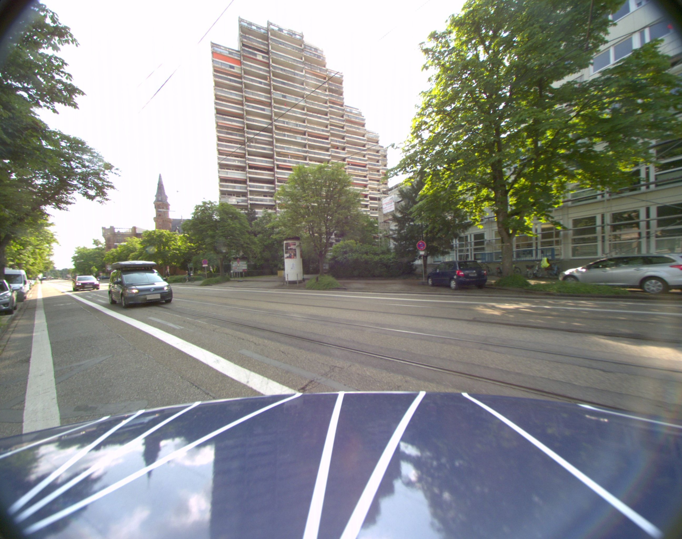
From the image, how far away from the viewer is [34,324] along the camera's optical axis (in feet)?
30.2

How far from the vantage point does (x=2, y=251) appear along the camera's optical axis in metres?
14.4

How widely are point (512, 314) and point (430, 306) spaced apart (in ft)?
9.75

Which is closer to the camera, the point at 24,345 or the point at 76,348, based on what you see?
the point at 76,348

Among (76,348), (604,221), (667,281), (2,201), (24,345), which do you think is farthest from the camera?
(604,221)

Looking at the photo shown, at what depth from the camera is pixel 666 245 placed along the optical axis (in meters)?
13.2

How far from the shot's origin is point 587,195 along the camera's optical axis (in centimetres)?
1618

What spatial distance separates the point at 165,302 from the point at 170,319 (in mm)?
3575

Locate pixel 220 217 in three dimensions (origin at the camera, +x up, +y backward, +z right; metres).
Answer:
(6.55, -28.72, -14.58)

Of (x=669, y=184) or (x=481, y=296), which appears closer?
(x=481, y=296)

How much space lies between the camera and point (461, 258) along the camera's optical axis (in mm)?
25005

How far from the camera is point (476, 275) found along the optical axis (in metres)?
11.0

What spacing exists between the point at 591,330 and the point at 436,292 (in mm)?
8450

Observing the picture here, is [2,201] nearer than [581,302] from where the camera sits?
No

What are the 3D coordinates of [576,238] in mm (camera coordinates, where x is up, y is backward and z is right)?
(2342, -16572, 16176)

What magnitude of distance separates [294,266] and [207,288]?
9.40 m

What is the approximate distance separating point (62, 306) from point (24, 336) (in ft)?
35.3

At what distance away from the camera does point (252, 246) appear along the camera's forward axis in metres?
31.7

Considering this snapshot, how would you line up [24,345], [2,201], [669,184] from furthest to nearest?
[669,184] → [2,201] → [24,345]

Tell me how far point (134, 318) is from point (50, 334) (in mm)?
2071

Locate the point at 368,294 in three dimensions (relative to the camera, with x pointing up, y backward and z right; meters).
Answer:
(-1.41, -15.48, 1.69)

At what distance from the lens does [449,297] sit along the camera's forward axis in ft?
38.1

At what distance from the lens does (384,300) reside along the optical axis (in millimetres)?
12480
